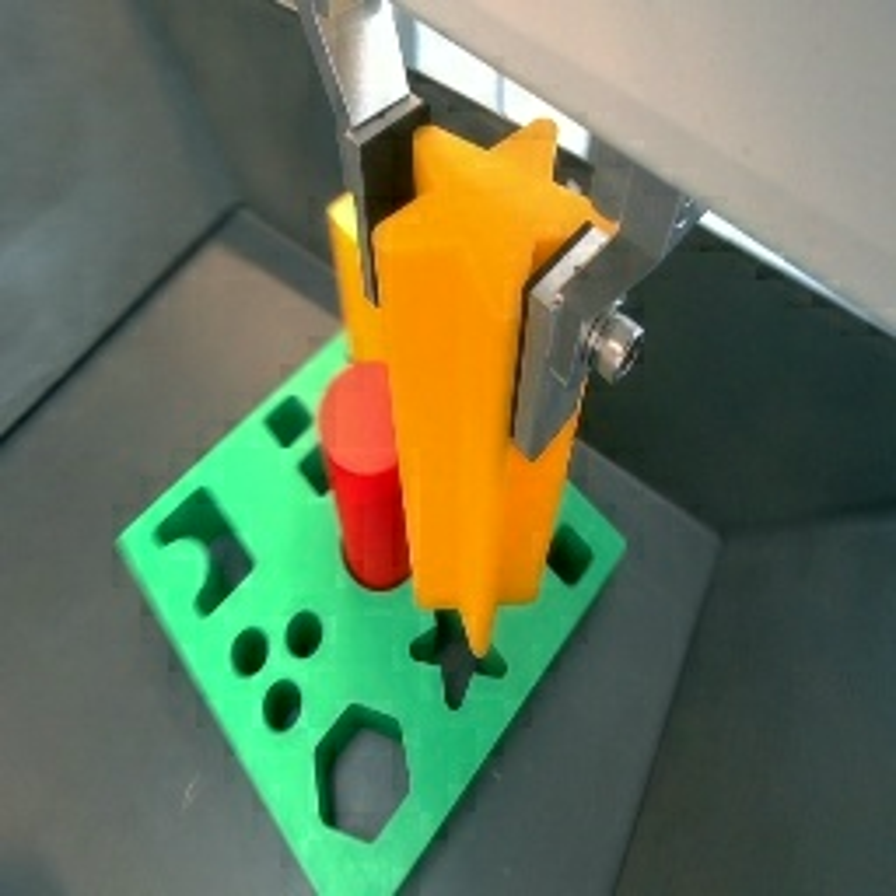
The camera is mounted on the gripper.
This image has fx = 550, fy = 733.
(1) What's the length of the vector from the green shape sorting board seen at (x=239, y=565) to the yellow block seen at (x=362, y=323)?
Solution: 15.5 centimeters
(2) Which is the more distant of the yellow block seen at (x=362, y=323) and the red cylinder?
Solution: the yellow block
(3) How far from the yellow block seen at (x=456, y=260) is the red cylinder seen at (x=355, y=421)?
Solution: 14.3 centimeters
